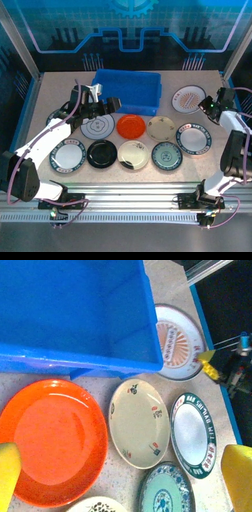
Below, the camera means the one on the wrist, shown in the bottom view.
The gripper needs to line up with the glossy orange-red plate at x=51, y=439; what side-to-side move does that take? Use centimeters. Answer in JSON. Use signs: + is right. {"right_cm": -8.7}
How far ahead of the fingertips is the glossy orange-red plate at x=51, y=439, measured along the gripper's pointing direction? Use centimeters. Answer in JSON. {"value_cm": 14.5}
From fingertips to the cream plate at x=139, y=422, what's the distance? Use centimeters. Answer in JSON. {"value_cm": 31.7}
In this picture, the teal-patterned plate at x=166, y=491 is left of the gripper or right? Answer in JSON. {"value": "right"}
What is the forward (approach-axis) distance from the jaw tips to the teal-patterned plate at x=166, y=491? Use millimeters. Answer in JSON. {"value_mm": 192}
